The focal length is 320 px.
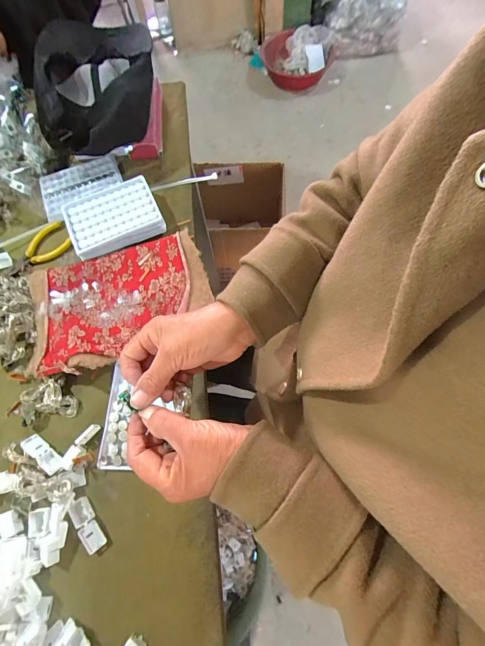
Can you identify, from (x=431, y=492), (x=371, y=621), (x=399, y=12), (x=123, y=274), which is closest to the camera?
(x=431, y=492)

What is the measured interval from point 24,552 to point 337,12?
205.7 cm

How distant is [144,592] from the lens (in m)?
0.324

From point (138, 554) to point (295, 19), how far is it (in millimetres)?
2055

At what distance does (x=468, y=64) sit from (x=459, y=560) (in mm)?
250

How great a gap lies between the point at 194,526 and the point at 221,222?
1142mm

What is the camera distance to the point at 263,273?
0.965 ft

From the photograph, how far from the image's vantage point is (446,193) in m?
0.139

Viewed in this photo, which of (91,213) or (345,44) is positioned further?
(345,44)

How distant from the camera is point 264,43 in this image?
158.9cm

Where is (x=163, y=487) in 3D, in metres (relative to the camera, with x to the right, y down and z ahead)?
(-0.063, 0.133, 0.258)

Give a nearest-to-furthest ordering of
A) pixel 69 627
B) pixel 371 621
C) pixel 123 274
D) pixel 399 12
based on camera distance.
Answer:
pixel 371 621 < pixel 69 627 < pixel 123 274 < pixel 399 12

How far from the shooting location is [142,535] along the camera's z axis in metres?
0.344

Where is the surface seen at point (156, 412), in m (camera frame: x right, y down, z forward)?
(-0.074, 0.077, 0.274)

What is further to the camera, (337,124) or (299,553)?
(337,124)

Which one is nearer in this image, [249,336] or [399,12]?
[249,336]

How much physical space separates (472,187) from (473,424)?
0.357 feet

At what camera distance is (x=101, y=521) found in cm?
34.8

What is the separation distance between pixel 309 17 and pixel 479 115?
1.882 metres

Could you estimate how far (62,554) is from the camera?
1.106ft

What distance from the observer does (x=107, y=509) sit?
1.162 feet

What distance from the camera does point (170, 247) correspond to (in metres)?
0.451

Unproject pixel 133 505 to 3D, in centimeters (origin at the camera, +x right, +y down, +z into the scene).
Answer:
(-12.1, 20.3, 35.6)
